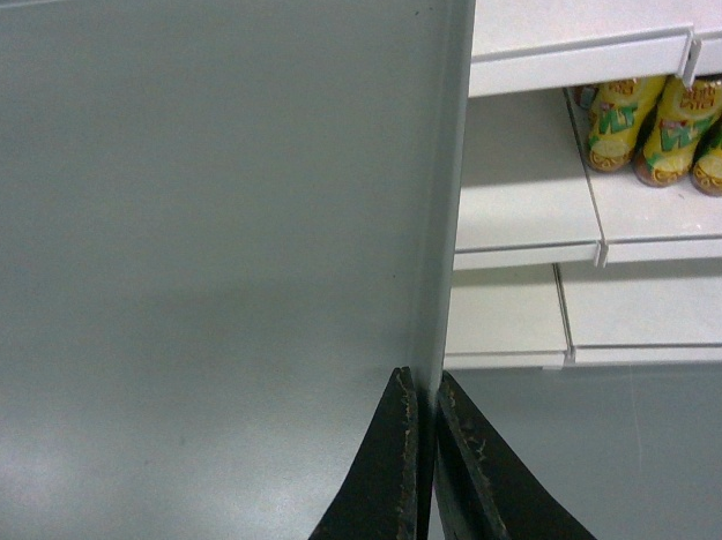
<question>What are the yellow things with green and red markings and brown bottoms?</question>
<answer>Yellow cans or bottles</answer>
<question>So which is further, the spot at pixel [244, 533] or the spot at pixel [565, 40]?</question>
<answer>spot at pixel [565, 40]</answer>
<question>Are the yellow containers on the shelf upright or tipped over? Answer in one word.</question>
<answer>Upright</answer>
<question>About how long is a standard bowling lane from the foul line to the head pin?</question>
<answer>It is 60 feet, or about 18.3 metres, from the foul line to the head pin.</answer>
<question>Please verify whether the lens is less than 30cm from the spot located at [226, 226].</question>
<answer>Yes</answer>
<question>Can you tell if the spot at pixel [415, 132] is more than 6cm away from the camera?</question>
<answer>Yes</answer>
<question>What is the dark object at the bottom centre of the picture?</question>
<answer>It is the pair of dark, pointed gripper fingers belonging to the robot or hand-held gripper.</answer>
